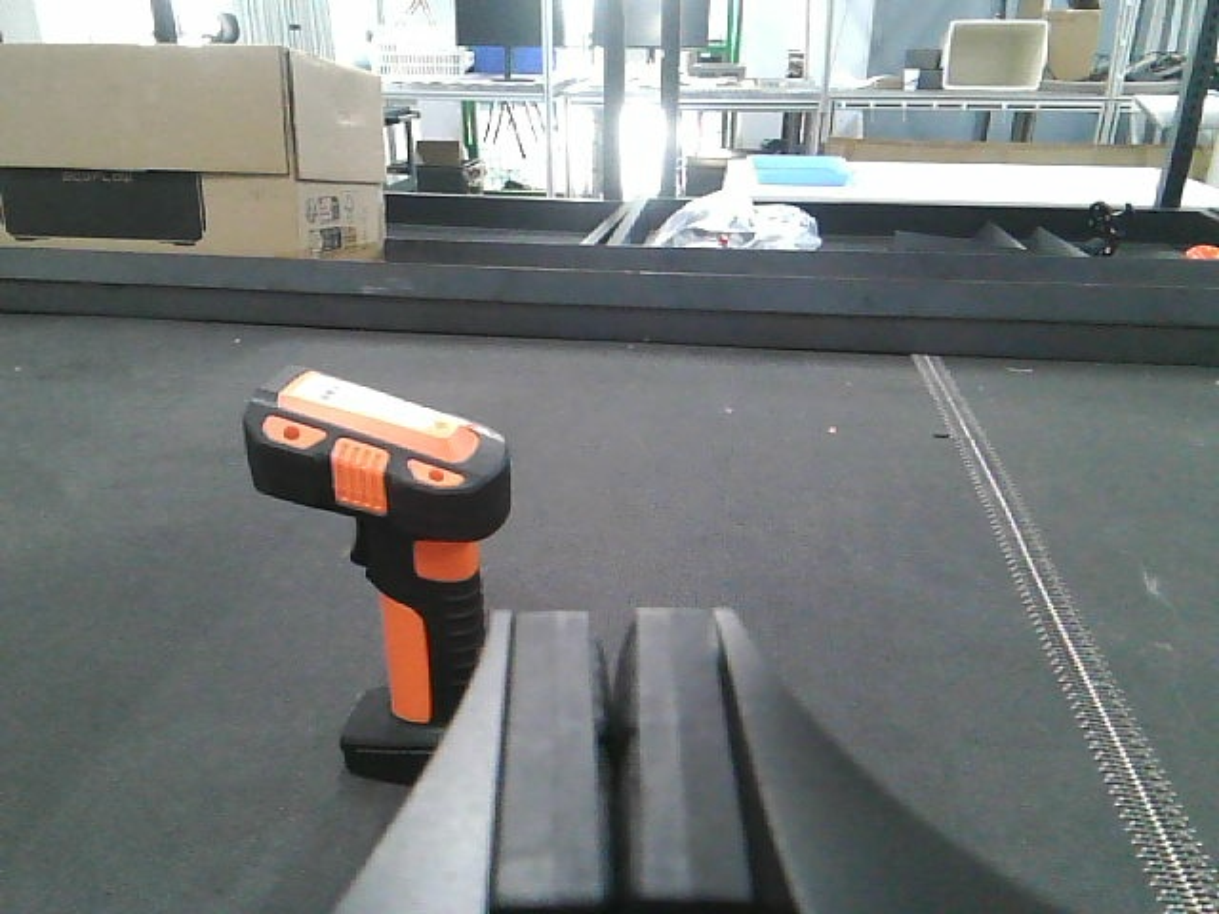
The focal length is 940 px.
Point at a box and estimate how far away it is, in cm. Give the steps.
Location: (162, 147)
Opposite edges: (191, 251), (193, 47)
Apparent size = √((193 − 191)² + (251 − 47)²) = 204 px
Actual size ≈ 21.4 cm
Distance = focal length × actual size ÷ apparent size = 940 × 21.4 ÷ 204 = 98.6 cm
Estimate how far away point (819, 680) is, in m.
0.49
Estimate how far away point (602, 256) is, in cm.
121.8
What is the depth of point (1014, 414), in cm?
80.7
